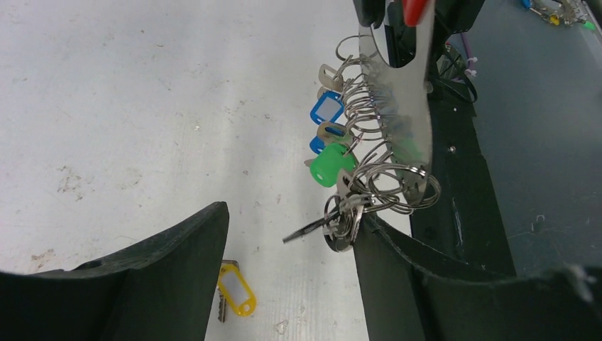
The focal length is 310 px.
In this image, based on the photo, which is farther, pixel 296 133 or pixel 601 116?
pixel 601 116

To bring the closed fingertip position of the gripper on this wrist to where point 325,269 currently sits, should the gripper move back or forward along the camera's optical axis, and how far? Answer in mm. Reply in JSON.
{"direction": "forward", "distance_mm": 157}

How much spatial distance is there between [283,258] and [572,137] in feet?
1.763

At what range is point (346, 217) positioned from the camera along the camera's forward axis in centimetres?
13.0

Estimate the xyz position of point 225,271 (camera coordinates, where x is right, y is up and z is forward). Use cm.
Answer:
(-6.7, -8.8, 27.7)

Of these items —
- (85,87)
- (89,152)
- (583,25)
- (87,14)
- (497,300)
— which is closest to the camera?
(497,300)

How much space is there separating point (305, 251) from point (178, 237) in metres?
0.224

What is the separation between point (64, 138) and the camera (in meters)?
0.293

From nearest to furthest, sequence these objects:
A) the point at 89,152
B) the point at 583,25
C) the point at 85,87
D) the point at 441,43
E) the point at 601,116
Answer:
the point at 89,152 < the point at 85,87 < the point at 441,43 < the point at 601,116 < the point at 583,25

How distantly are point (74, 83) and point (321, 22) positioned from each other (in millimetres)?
333

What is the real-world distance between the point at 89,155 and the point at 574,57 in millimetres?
866

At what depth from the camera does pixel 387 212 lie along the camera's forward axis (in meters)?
0.352

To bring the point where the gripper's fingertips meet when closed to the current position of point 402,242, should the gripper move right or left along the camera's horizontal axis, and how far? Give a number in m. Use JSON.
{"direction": "right", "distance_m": 0.037}

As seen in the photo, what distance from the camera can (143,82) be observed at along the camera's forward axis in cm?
34.0

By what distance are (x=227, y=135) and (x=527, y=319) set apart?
0.327 meters

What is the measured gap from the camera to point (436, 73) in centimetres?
47.4

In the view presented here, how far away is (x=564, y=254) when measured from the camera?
395 mm

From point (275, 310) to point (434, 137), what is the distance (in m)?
0.306

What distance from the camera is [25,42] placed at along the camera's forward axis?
1.062 feet

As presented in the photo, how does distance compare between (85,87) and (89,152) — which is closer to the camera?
(89,152)

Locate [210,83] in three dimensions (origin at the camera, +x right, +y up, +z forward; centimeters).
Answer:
(-10.5, 10.8, 36.3)

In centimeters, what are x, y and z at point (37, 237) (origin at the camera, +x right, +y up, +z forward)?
(-21.9, -5.3, 25.4)

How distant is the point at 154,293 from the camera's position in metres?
0.077

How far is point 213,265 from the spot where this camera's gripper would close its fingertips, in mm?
43

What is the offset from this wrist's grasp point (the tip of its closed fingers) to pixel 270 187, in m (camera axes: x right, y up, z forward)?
(-0.026, 0.002, 0.178)

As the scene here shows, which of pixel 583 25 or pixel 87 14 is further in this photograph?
pixel 583 25

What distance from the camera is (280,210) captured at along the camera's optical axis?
0.320 m
